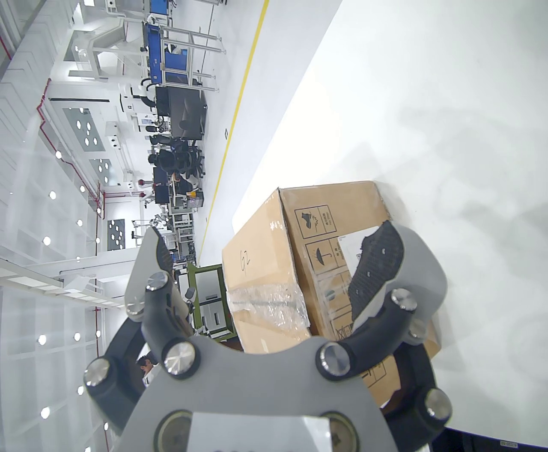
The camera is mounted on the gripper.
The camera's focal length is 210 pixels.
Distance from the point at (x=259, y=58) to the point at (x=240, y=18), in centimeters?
73.6 centimeters
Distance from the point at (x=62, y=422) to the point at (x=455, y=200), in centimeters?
717.0 centimeters
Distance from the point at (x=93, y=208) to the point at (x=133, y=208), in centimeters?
117.2 centimeters
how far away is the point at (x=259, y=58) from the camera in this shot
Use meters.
1.843 meters
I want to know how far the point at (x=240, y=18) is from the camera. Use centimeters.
206.9 centimeters
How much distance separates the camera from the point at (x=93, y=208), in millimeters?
6049 millimeters
